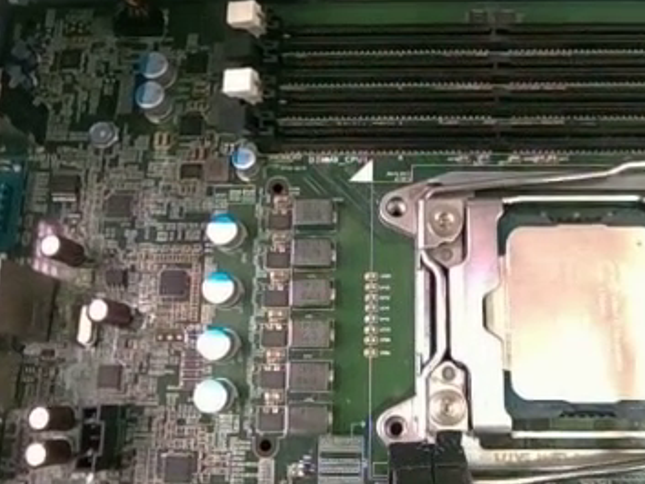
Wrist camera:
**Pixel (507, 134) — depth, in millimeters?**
190 mm

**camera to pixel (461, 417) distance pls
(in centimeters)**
17.4 cm

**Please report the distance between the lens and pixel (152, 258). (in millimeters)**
197 mm

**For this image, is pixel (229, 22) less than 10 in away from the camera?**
Yep

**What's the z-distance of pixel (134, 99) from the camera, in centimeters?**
20.7 cm

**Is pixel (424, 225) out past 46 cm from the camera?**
Nope

